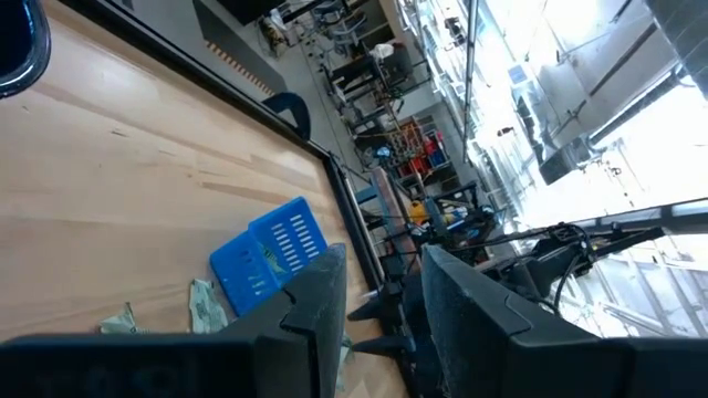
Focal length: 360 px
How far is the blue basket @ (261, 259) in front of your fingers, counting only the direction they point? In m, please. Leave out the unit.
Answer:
0.168
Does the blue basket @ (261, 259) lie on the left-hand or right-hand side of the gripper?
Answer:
left
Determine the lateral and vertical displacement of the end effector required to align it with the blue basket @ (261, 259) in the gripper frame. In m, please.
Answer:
left 0.090, down 0.092
